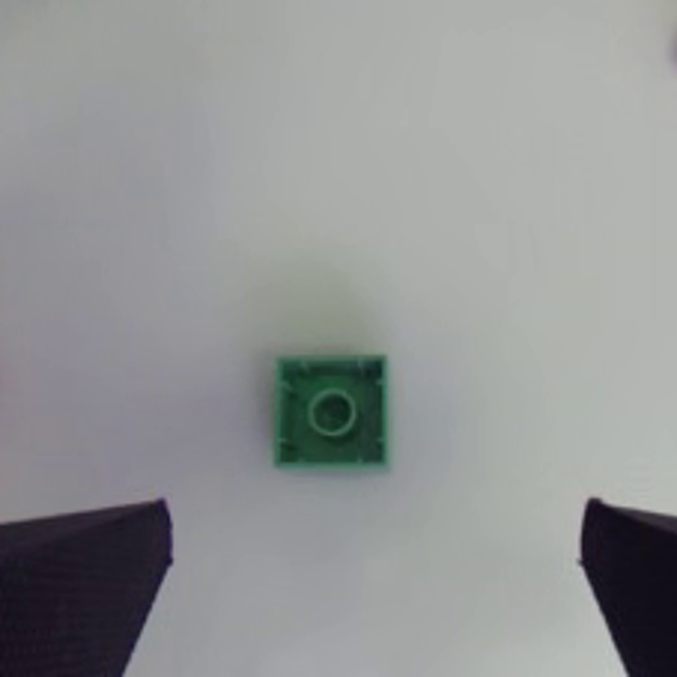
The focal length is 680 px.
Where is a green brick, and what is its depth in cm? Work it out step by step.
Position in the image: (329, 389)
Opposite edges: (275, 411), (386, 411)
Size in pixels = 386 − 275 = 111 px
True size ≈ 3.2 cm
Distance from the camera = focal length × true size ÷ size in pixels = 680 × 3.2 ÷ 111 = 19.6 cm
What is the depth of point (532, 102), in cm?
23.3
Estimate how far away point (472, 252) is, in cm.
21.9
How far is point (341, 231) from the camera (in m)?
0.22
